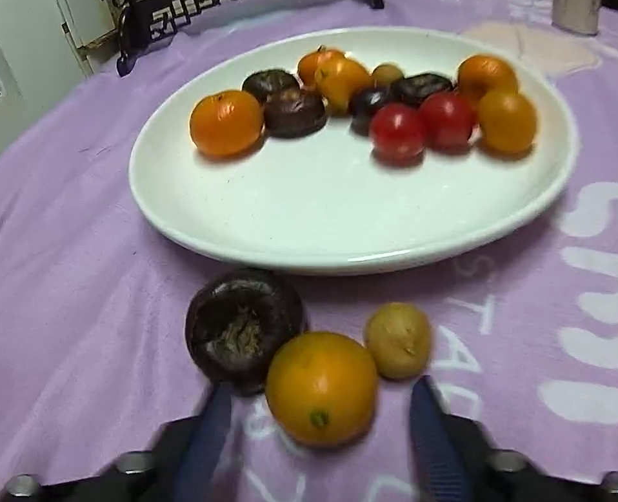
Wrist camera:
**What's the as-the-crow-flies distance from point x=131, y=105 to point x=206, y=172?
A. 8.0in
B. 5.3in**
A.

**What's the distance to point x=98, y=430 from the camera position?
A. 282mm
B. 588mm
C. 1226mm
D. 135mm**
D.

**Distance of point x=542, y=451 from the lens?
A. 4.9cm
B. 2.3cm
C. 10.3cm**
C.

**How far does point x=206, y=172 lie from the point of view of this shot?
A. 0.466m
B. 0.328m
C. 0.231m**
C.

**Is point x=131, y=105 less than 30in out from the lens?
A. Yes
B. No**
A.

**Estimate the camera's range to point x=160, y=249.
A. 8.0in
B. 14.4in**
A.

